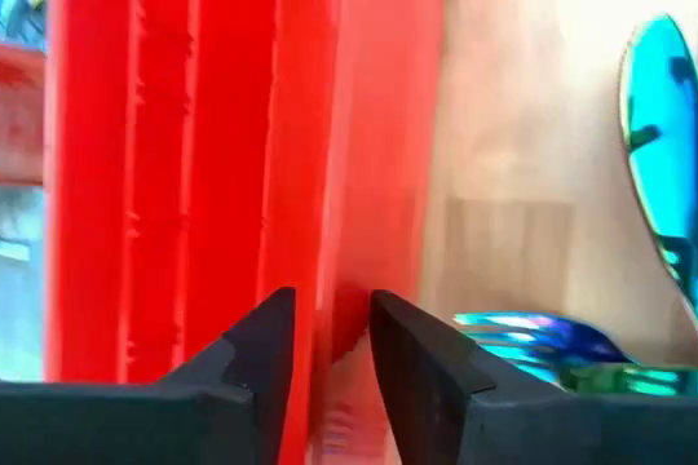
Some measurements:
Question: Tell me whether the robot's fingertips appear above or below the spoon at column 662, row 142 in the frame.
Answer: below

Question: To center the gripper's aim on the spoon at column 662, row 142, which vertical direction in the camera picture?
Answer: up

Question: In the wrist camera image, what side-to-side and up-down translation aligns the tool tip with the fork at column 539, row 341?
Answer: right: 3.1 in; down: 1.2 in

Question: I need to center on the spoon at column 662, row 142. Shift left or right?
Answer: right

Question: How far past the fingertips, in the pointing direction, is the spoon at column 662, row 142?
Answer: 0.9 in

